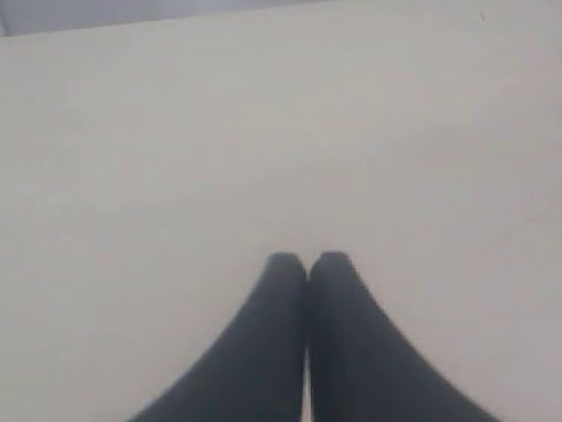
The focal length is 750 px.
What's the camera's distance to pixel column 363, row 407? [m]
About 0.07 metres from the camera.

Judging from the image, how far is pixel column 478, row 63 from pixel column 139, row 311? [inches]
Around 13 inches, point to point.

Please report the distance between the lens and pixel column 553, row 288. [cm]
Maybe 37 centimetres.

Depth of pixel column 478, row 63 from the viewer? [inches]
Its depth is about 22 inches.

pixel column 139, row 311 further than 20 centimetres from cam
yes

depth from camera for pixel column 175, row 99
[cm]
Somewhere near 56 centimetres.

